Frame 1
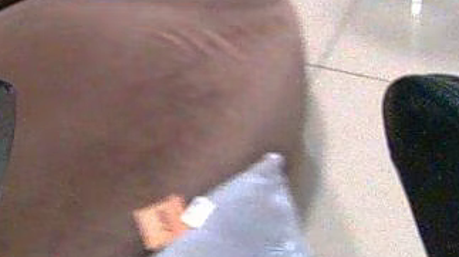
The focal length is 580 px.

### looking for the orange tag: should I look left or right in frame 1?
Left.

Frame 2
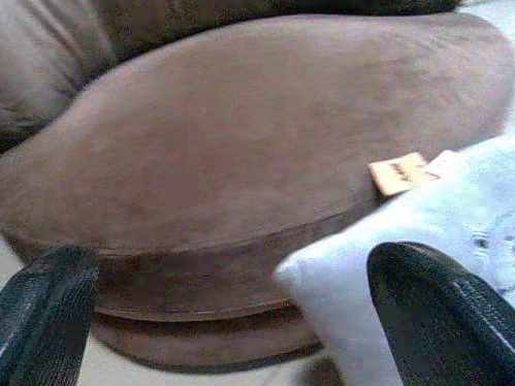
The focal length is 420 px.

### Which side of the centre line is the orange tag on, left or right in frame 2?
Right.

